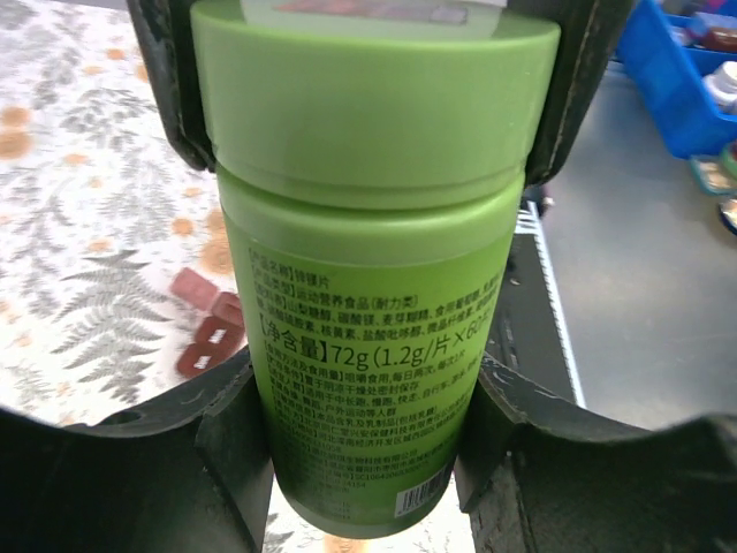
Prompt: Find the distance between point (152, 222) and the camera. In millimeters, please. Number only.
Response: 469

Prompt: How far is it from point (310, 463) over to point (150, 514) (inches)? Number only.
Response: 1.5

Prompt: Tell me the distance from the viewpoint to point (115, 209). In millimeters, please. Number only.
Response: 468

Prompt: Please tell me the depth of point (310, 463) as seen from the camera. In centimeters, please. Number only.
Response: 9.3

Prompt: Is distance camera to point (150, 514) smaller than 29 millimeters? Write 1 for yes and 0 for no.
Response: 0

